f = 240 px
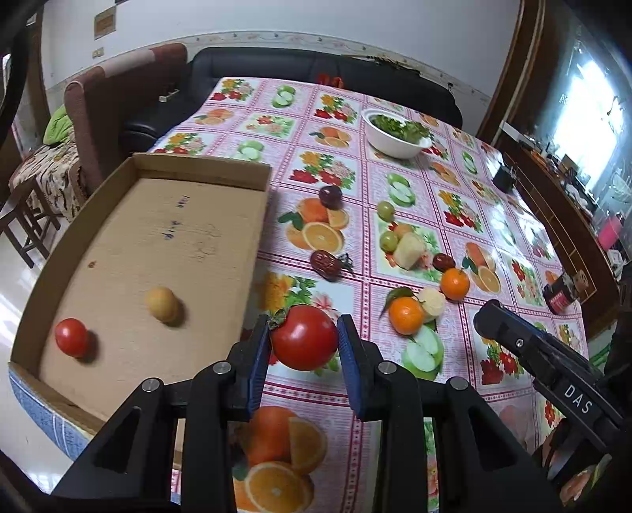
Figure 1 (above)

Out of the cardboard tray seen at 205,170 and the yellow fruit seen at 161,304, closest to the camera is the yellow fruit.
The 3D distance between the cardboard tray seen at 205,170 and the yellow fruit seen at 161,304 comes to 187 millimetres.
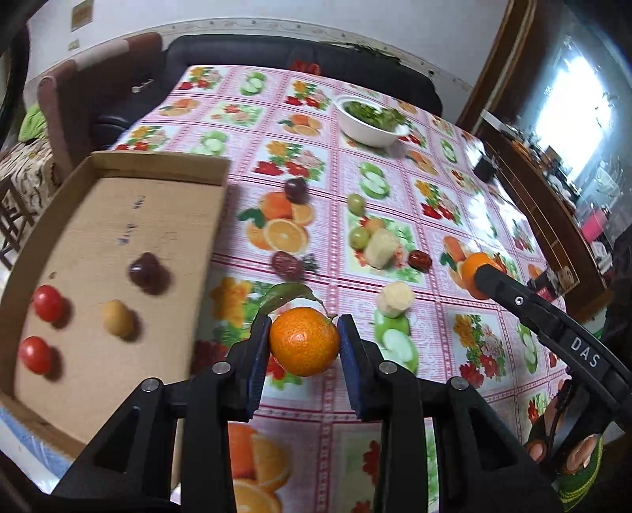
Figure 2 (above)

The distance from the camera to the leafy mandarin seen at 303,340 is 101 millimetres.
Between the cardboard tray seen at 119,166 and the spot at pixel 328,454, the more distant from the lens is the cardboard tray seen at 119,166.
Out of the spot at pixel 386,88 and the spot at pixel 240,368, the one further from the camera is the spot at pixel 386,88.
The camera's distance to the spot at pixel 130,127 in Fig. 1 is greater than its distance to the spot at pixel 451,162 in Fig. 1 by 433 millimetres.
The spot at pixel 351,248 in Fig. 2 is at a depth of 254 millimetres.
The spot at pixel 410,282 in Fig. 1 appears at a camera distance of 246 millimetres.
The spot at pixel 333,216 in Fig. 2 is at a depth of 277 millimetres.
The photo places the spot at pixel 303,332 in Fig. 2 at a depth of 102 millimetres.
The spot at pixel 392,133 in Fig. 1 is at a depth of 383 millimetres.
